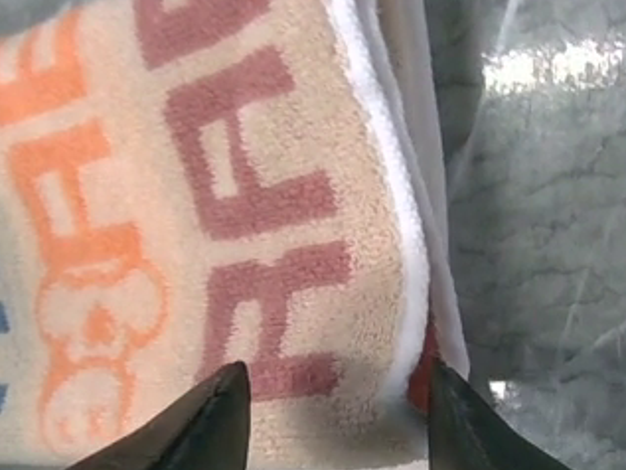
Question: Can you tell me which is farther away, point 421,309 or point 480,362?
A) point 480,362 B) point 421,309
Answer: A) point 480,362

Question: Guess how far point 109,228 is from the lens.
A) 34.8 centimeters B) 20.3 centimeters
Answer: B) 20.3 centimeters

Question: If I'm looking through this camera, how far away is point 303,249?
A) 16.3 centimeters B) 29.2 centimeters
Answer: A) 16.3 centimeters

